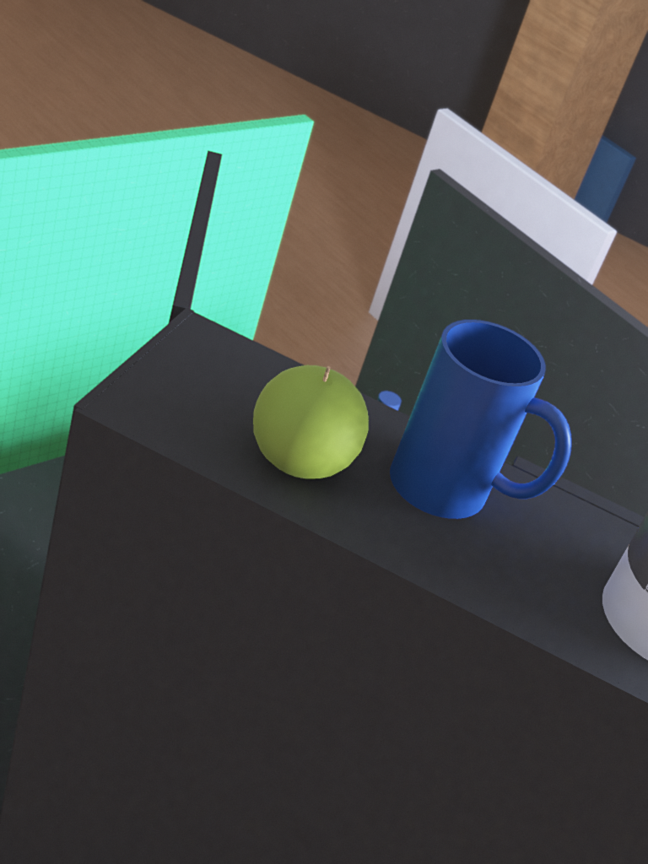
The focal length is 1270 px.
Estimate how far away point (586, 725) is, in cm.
76.5
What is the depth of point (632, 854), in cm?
80.3
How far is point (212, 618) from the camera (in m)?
0.850
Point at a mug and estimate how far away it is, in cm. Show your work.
Location: (474, 422)
Endpoints: (457, 518), (527, 340)
Size in the image = √((527 − 457)² + (518 − 340)²) = 191 px
Physical size ≈ 12.3 cm
Depth = focal length × physical size ÷ size in the image = 1270 × 12.3 ÷ 191 = 81.8 cm
